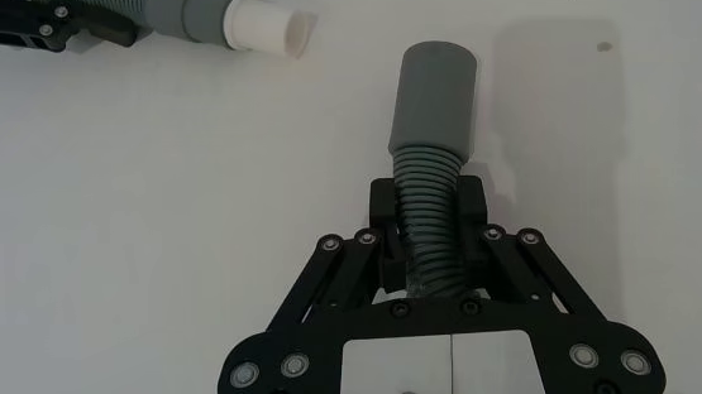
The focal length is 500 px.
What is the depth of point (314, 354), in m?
0.106
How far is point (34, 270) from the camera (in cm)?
19.6
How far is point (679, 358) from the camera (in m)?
0.140
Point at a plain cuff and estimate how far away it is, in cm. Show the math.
Position in the image: (437, 99)
Edge pixels: (397, 94), (473, 104)
Size in pixels = √((473 − 397)² + (104 − 94)²) = 77 px
True size ≈ 2.7 cm
Distance = focal length × true size ÷ size in pixels = 500 × 2.7 ÷ 77 = 17.5 cm
